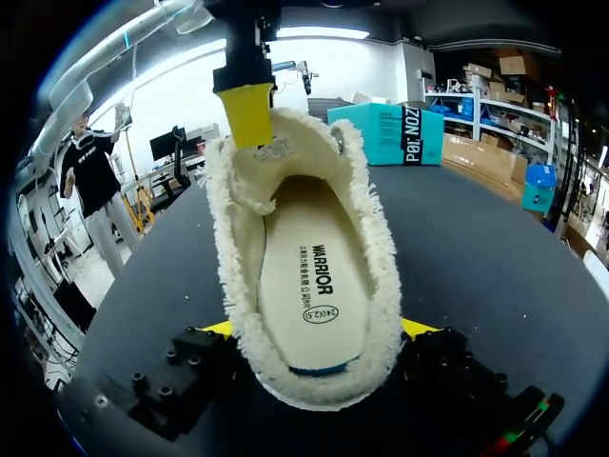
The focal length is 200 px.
- Could you estimate how far the insole at (x=309, y=276) is from the camera? Answer in cm. Just the number.
= 10.8
- So how far away from us is the spot at (x=313, y=145) in this picture? Answer in cm. Just the number.
= 11.0
- From the camera's point of view, is the spot at (x=206, y=88) or the spot at (x=224, y=315) farther away?
= spot at (x=206, y=88)
- Please tell me the depth of the spot at (x=255, y=106) as seen from the camera. Answer in cm. Just the number.
= 7.1
- Is the camera closer to the spot at (x=466, y=286) than to the spot at (x=370, y=127)? Reply YES or NO.
= YES.
- How far does the camera sit from the spot at (x=442, y=292)? Answer in cm. Just the number.
= 12.3
